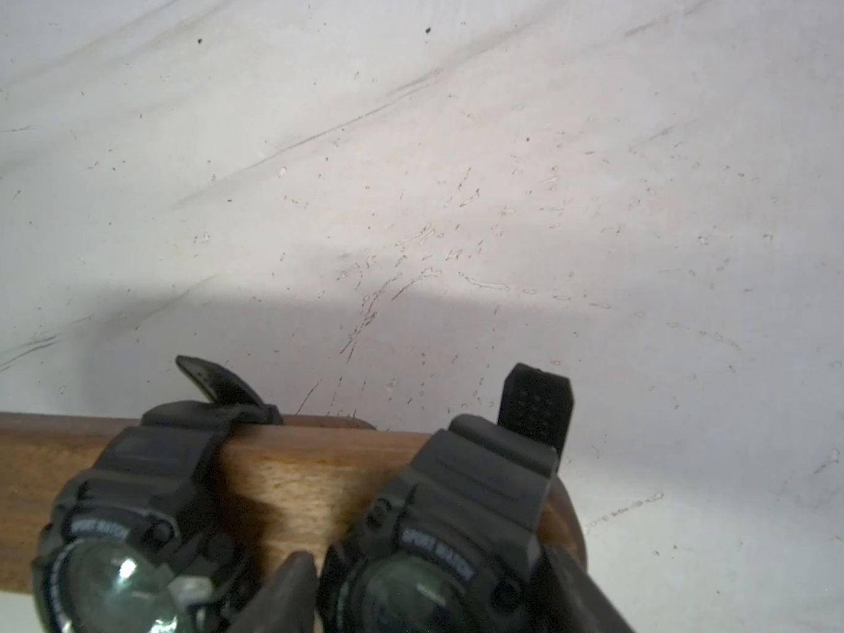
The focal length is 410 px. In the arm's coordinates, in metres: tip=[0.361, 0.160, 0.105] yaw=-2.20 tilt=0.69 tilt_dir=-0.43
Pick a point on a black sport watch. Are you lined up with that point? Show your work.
Black sport watch: at (435, 587)
Where the gripper would land if lowered vertically: (426, 570)
Gap right in the image ~ 0.005 m
Gap up in the image ~ 0.002 m
Image right, in the arm's axes = (cos(yaw), sin(yaw)) = (cos(-2.20), sin(-2.20)) = (-0.589, -0.808)
Image up, in the arm's axes = (-sin(yaw), cos(yaw)) = (0.808, -0.589)
Move = gap right * image right + gap up * image up = 0.005 * (-0.589, -0.808) + 0.002 * (0.808, -0.589) = (-0.001, -0.005) m
New position = tip + move = (0.361, 0.160) + (-0.001, -0.005) = (0.360, 0.155) m
Distance to move = sqrt((-0.001)**2 + (-0.005)**2) = 0.005 m
Lined up (within 0.02 m)? 0.005 < 0.02, so yes
